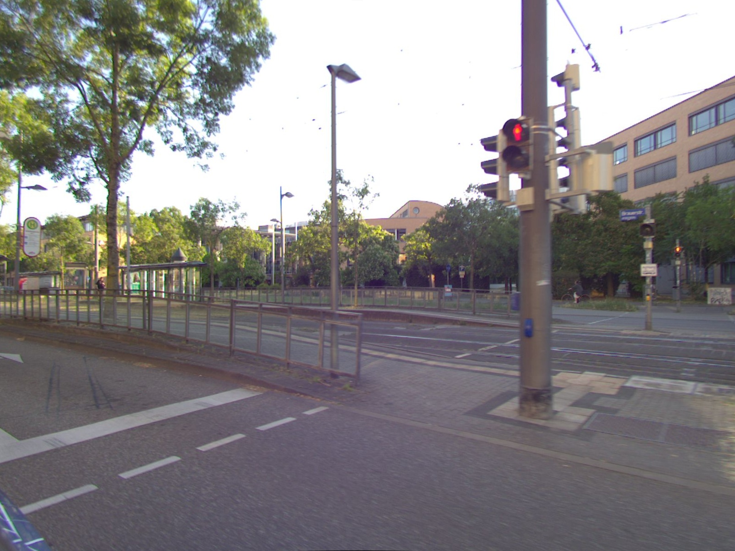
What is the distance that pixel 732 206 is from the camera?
845 inches

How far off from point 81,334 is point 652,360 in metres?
12.5

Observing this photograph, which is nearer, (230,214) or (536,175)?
(536,175)

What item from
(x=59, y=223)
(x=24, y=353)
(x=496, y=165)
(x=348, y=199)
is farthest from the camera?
(x=59, y=223)

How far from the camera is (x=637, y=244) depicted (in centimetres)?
3224

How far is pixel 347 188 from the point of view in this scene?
20.3 metres

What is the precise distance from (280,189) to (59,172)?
12313 millimetres

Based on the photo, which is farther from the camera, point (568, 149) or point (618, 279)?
point (618, 279)

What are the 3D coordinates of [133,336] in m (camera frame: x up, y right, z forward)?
(-1.30, -5.13, 9.98)

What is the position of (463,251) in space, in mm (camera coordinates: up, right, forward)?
(1700, 7012, 33594)

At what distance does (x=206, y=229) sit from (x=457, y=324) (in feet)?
55.7

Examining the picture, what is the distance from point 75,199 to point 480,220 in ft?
73.5

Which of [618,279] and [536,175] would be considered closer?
[536,175]

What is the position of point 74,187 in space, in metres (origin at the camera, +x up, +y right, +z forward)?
(2.72, -9.33, 14.41)

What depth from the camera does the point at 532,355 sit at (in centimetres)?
882

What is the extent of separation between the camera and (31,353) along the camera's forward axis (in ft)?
33.3

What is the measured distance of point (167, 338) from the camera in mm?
9128

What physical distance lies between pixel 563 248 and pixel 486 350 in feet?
98.2

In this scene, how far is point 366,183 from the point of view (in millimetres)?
21046

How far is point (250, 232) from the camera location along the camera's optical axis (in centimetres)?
4484

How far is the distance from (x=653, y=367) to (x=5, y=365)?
11.6 metres

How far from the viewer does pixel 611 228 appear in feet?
110

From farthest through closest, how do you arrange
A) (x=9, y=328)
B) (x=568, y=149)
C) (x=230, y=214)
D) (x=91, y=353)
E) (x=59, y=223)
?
(x=59, y=223)
(x=230, y=214)
(x=9, y=328)
(x=91, y=353)
(x=568, y=149)
